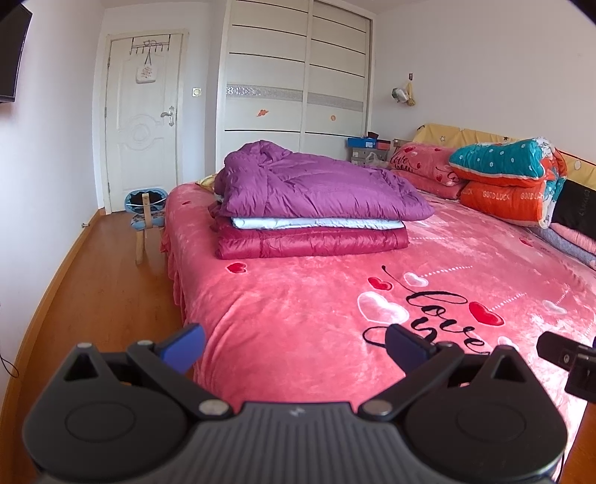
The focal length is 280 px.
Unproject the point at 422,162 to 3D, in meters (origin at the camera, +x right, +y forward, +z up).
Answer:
(0.809, 1.584, 0.652)

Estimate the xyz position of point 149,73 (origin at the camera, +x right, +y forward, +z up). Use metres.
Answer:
(-1.402, 1.865, 1.778)

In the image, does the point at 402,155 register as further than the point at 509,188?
Yes

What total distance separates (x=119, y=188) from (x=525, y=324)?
2954 mm

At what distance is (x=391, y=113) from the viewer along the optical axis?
2285 mm

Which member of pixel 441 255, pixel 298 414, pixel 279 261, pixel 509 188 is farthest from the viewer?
pixel 509 188

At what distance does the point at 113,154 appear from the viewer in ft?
6.709

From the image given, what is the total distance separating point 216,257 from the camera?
22.25 inches

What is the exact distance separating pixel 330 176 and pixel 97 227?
230.1 centimetres

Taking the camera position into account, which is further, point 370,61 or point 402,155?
point 370,61

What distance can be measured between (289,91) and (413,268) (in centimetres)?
222.7

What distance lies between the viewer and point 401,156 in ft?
5.726

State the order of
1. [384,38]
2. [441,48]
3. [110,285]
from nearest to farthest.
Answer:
[110,285], [441,48], [384,38]

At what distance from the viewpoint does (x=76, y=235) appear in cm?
155.3

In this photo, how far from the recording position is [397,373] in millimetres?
312

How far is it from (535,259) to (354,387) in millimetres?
983

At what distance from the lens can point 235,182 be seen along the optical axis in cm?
50.8

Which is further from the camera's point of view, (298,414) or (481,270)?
(481,270)

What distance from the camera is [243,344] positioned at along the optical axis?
361 mm

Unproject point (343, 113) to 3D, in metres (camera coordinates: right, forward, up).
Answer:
(0.455, 2.451, 1.493)

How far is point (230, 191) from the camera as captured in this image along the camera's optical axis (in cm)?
51.1

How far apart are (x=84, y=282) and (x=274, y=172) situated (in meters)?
1.371

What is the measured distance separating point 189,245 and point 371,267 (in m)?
0.444
